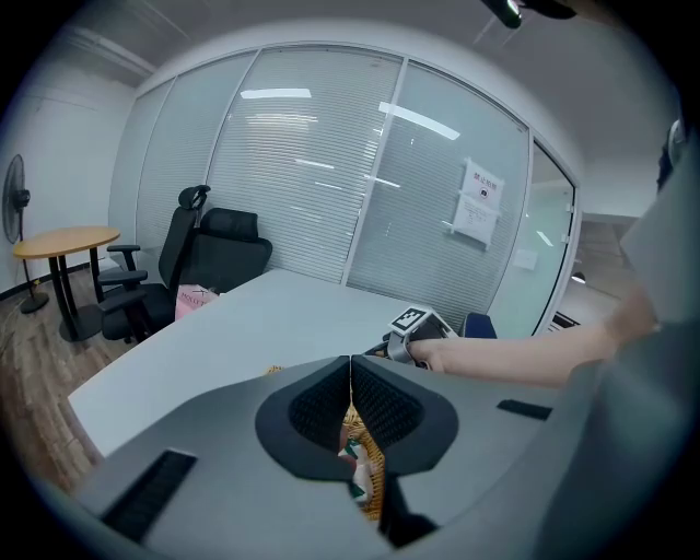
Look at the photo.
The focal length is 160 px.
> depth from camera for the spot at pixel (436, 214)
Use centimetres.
The distance from the camera to the spot at pixel (436, 214) is 86.3 centimeters.
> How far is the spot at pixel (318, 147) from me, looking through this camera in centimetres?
The spot at pixel (318, 147) lies at roughly 77.2 centimeters from the camera.
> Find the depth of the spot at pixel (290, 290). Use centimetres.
Relative to the camera, the spot at pixel (290, 290) sits at a depth of 71.3 centimeters.
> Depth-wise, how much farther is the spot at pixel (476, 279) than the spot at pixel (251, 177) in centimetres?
The extra depth of the spot at pixel (476, 279) over the spot at pixel (251, 177) is 14.5 centimeters.
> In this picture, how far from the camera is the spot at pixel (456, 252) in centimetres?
The estimated depth of the spot at pixel (456, 252) from the camera is 91.4 centimeters.
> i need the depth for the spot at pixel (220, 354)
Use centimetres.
In camera coordinates, the spot at pixel (220, 354) has a depth of 29.4 centimeters.
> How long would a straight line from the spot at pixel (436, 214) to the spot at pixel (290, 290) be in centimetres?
In the real scene, the spot at pixel (436, 214) and the spot at pixel (290, 290) are separated by 89.6 centimeters, point to point.
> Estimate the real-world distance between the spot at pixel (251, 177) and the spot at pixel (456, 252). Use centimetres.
Measured in 3D, the distance from the spot at pixel (251, 177) to the spot at pixel (456, 252) is 133.2 centimeters.
